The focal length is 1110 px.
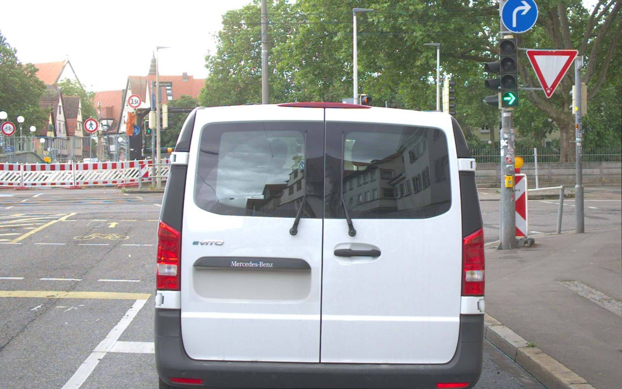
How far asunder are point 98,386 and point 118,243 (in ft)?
35.7

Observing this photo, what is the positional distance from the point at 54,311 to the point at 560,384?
548cm

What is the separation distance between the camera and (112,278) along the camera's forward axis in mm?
13622

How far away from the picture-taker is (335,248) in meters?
5.77

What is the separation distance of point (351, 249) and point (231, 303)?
0.69 metres

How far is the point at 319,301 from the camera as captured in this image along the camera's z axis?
19.0 ft

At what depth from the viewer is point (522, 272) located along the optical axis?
14685mm

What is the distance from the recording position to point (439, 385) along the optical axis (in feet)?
19.0

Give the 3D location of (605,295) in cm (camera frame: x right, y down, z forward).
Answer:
(330, 115, 1235)

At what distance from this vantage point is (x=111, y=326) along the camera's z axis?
10127mm

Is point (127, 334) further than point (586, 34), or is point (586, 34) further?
point (586, 34)

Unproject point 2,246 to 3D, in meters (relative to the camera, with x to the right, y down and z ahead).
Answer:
(-4.83, 0.87, 17.47)

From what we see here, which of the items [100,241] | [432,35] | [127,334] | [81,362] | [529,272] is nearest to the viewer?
[81,362]

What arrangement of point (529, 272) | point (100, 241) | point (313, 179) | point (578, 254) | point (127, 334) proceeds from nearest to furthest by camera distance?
1. point (313, 179)
2. point (127, 334)
3. point (529, 272)
4. point (578, 254)
5. point (100, 241)

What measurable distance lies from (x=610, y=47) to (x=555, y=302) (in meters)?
37.8

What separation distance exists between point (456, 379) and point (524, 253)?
38.1ft

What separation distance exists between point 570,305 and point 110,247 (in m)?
8.69

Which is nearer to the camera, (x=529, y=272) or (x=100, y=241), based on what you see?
(x=529, y=272)

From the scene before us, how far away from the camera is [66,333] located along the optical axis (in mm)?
9745

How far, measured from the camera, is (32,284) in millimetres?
12869

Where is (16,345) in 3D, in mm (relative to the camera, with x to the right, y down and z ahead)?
(-2403, 1262, 9116)

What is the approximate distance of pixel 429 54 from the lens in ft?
168

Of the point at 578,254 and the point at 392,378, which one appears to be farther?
the point at 578,254
